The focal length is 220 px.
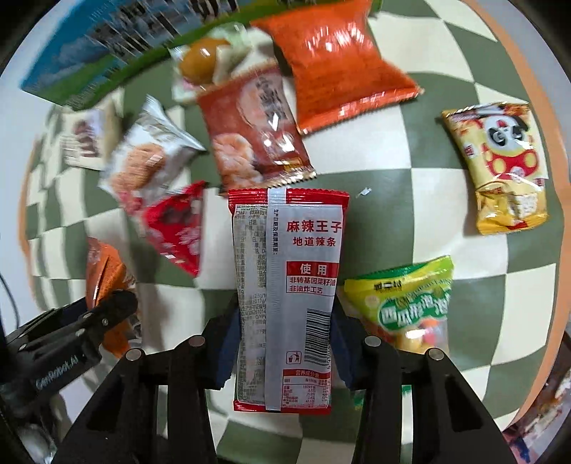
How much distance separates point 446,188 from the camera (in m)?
0.121

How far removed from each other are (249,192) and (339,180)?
73mm

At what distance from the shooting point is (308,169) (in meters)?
0.143

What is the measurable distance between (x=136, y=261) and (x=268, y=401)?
0.187 meters

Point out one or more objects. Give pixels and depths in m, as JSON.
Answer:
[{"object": "red-and-white packet", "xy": [286, 285], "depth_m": 0.095}]

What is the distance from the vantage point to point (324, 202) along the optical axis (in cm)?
9.1

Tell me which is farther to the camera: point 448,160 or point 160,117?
point 160,117

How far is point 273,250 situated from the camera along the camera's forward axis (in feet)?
0.310

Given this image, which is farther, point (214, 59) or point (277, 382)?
point (214, 59)

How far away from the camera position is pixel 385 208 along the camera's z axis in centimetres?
13.6

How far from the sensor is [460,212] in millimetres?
120

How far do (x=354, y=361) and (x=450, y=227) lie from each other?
0.123 m

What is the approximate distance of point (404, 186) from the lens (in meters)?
0.130

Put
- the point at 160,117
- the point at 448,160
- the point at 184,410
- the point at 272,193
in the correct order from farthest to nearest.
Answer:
the point at 160,117, the point at 448,160, the point at 272,193, the point at 184,410

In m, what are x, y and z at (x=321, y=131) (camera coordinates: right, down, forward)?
(0.027, -0.076, 0.138)

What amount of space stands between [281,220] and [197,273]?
0.114 m

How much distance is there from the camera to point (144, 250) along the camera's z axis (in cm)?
18.9

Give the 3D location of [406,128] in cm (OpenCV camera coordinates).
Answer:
(8.7, -8.0, 12.3)
